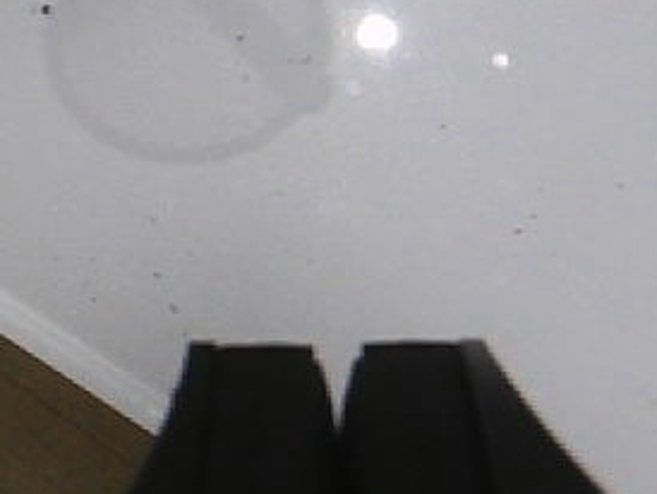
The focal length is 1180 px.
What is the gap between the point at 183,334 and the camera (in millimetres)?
344

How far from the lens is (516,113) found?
380mm

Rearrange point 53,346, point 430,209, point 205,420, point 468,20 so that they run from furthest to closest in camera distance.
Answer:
1. point 468,20
2. point 430,209
3. point 53,346
4. point 205,420

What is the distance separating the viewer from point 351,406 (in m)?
0.107

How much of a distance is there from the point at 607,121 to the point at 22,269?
7.44 inches

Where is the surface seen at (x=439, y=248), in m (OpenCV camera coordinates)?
(0.034, 0.000, 0.359)

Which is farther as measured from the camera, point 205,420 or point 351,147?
point 351,147

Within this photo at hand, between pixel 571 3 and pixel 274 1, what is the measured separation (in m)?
0.102

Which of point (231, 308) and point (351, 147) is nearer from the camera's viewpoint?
point (231, 308)

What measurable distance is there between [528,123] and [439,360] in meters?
0.276

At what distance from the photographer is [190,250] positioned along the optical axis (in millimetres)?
355

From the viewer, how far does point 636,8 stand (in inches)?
15.74

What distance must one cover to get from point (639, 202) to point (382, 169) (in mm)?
80

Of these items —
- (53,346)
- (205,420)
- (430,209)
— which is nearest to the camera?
(205,420)

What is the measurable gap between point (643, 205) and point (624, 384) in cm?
5.9

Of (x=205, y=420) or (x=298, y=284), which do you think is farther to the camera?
(x=298, y=284)

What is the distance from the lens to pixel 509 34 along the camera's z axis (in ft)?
1.287

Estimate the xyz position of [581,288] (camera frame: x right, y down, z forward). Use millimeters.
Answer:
(75, 12, 357)

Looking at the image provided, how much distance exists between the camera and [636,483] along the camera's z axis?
0.335 m

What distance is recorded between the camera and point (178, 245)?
0.355 m

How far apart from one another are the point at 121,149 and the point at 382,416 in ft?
0.900

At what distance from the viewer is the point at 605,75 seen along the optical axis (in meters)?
0.388

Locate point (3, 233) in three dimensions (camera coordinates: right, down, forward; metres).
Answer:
(-0.097, -0.004, 0.353)
